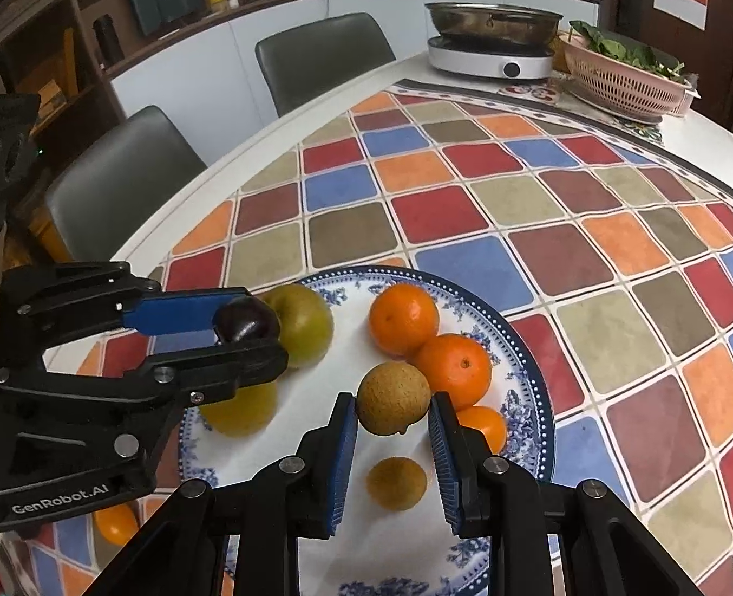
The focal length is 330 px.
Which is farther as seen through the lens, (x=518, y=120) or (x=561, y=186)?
(x=518, y=120)

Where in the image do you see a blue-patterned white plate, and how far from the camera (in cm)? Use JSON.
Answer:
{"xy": [387, 578], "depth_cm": 11.8}

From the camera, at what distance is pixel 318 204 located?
0.308 metres

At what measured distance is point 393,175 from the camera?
31.7 centimetres

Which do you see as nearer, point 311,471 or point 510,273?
point 311,471

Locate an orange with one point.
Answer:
(115, 524)

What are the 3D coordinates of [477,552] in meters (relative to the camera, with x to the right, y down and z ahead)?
(0.049, 0.118, 0.115)

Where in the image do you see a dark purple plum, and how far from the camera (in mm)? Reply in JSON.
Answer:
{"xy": [247, 321], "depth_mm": 121}

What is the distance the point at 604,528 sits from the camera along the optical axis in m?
0.044

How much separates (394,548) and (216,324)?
133 millimetres

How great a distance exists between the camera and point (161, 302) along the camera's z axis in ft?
0.385

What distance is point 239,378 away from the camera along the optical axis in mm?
107

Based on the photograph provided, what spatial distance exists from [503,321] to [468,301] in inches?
1.01

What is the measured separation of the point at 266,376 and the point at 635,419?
0.202 metres

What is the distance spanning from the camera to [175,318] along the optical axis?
12.5 cm

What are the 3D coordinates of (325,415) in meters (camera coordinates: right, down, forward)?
(-0.024, 0.067, 0.182)

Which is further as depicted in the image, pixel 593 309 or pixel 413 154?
pixel 413 154

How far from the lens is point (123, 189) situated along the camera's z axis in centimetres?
58.1

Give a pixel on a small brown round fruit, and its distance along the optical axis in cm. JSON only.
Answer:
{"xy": [393, 400], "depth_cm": 10.5}

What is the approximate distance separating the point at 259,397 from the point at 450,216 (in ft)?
0.661

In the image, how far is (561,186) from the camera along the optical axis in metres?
0.272
